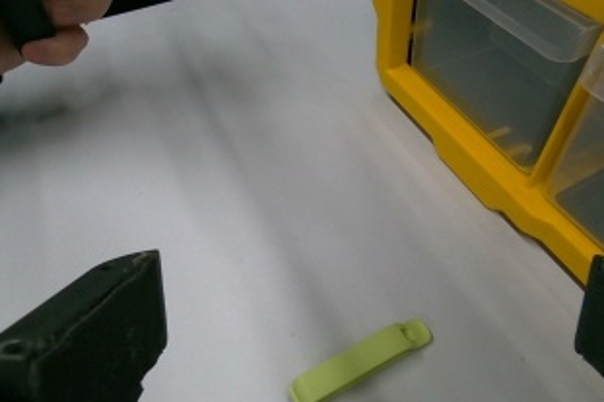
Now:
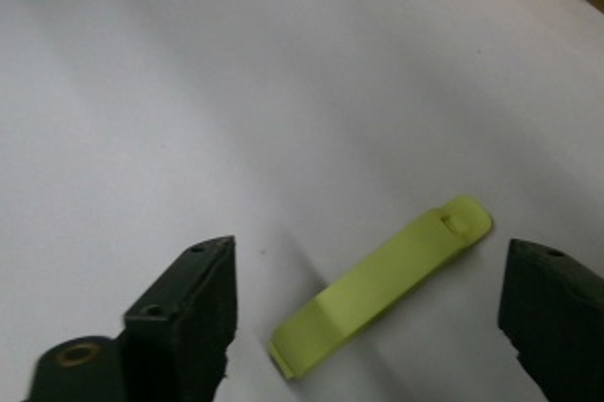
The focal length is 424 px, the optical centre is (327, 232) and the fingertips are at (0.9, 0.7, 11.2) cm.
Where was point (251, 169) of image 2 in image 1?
[294, 284]
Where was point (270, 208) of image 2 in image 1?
[302, 308]
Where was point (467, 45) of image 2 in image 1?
[432, 232]
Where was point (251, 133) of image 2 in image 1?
[297, 261]
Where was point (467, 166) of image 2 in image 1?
[421, 302]
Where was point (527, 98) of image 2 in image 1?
[462, 268]
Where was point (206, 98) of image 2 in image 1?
[273, 235]
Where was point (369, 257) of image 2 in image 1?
[357, 344]
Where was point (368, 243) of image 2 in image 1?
[357, 338]
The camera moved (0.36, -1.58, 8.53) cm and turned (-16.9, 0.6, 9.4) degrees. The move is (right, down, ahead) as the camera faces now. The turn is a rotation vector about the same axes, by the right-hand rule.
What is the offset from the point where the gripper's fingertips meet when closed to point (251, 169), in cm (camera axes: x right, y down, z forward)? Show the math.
Same point in image 1: (294, 284)
Lens distortion: small
Corrected for the turn = (294, 284) rotated by (16.9, -0.6, -9.4) degrees = (288, 164)
Shift in x = 288 − 251 = 37 px
Pixels from centre = 288 − 327 = -39 px
Depth = (focal length × move right − pixels from centre × move ahead) / shift = (424 × 0.36 − (-39) × 8.53) / 37 = (152.64 − (-332.67)) / 37 = 485.31 / 37 = 13.1 cm
Right of the camera = (x − centre x) × depth / focal length = (251 − 327) × 13.1 / 424 = -2.3 cm
Down from the camera = (y − centre y) × depth / focal length = (169 − 232) × 13.1 / 424 = -1.9 cm
Offset = (right, down, depth) − fingertips = (-2.3, -1.9, 13.1) − (0.9, 0.7, 11.2) = (-3.2, -2.6, 1.9) cm
Between the fingers? no
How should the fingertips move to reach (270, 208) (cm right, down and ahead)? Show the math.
Same point in image 1: (302, 308)
Lens distortion: small
Corrected for the turn = (302, 308) rotated by (16.9, -0.6, -9.4) degrees = (300, 186)
Shift in x = 300 − 270 = 30 px
Pixels from centre = 300 − 327 = -27 px
Depth = (focal length × move right − pixels from centre × move ahead) / shift = (424 × 0.36 − (-27) × 8.53) / 30 = (152.64 − (-230.31)) / 30 = 382.95 / 30 = 12.8 cm
Right of the camera = (x − centre x) × depth / focal length = (270 − 327) × 12.8 / 424 = -1.7 cm
Down from the camera = (y − centre y) × depth / focal length = (208 − 232) × 12.8 / 424 = -0.7 cm
Offset = (right, down, depth) − fingertips = (-1.7, -0.7, 12.8) − (0.9, 0.7, 11.2) = (-2.6, -1.4, 1.6) cm
Between the fingers? no
